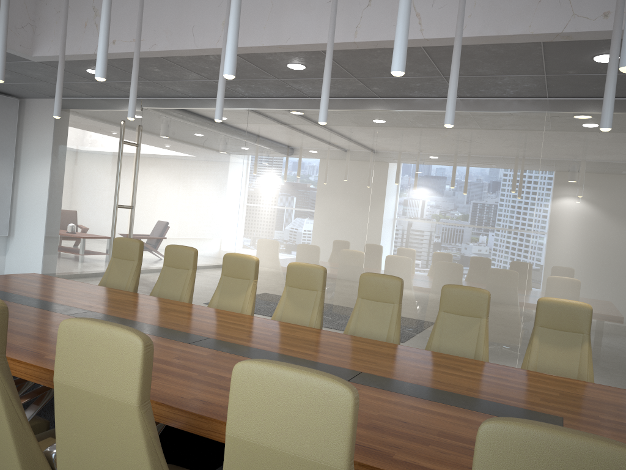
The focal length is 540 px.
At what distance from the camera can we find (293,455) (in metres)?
1.68

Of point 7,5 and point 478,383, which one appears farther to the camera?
point 7,5

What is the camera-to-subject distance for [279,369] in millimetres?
1710

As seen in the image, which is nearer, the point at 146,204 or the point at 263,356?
the point at 263,356

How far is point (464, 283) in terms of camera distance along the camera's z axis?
657 centimetres

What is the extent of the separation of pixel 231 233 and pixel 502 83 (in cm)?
421

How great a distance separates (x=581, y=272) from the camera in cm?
604

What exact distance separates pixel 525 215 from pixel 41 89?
7655 mm

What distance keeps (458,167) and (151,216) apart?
4.82 m

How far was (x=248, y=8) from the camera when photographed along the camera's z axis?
5367 millimetres

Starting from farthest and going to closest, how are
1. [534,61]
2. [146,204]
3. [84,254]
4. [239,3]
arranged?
[84,254], [146,204], [534,61], [239,3]

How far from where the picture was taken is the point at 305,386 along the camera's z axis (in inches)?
65.6

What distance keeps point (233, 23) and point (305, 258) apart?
467 cm

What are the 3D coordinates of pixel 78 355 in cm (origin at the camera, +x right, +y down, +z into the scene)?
(-89, 46, 206)

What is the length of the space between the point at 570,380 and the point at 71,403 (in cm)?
336

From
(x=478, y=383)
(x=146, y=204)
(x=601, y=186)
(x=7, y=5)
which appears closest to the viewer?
(x=478, y=383)

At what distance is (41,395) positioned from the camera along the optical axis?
319cm

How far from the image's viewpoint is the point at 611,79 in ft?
11.3

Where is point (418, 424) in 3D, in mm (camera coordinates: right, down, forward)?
(533, 956, 2740)

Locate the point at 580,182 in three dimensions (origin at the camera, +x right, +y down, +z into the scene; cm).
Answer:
(299, -59, 606)

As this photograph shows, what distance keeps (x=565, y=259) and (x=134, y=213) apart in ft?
20.8

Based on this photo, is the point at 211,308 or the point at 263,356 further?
the point at 211,308

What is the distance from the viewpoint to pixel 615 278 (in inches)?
232
